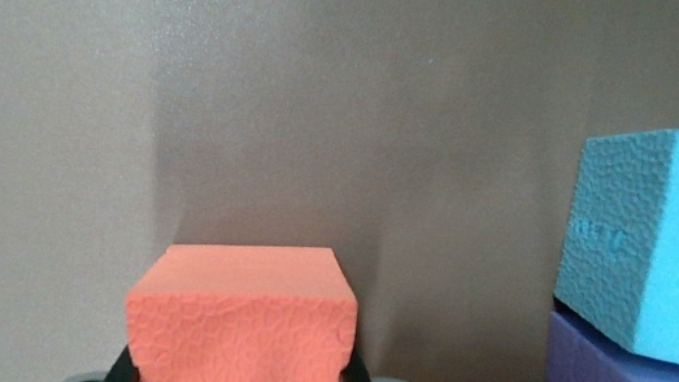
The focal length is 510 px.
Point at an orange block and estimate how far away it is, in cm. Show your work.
Pixel: (242, 331)
Endpoints: (135, 363), (345, 363)
Span in the image = 345 - 135 = 210 px
Real span ≈ 5.3 cm
Depth = focal length * real span / span in the image = 510 * 5.3 / 210 = 12.9 cm
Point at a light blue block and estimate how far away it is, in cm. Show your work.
Pixel: (623, 274)
Endpoints: (621, 135), (621, 344)
Span in the image = 344 - 135 = 209 px
Real span ≈ 6.2 cm
Depth = focal length * real span / span in the image = 510 * 6.2 / 209 = 15.1 cm
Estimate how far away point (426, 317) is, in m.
0.186
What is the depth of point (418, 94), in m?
0.180
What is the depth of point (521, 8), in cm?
17.7
